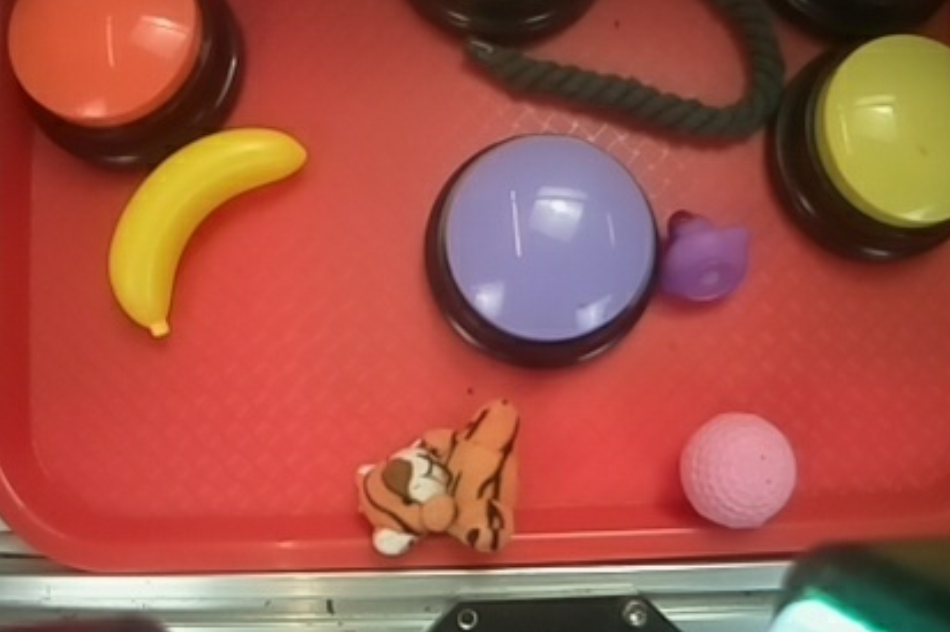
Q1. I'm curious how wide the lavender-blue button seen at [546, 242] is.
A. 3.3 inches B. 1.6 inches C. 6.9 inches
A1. A

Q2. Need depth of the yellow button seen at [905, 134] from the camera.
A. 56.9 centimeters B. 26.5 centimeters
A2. B

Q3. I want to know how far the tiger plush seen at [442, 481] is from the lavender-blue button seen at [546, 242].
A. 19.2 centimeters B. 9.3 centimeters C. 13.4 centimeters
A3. B

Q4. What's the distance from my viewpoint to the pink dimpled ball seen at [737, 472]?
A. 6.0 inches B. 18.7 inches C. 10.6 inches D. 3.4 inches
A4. C

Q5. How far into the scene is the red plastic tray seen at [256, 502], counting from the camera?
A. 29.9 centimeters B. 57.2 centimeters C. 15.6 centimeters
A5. A

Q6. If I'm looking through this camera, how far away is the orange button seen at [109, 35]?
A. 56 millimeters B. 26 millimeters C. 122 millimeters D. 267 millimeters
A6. D

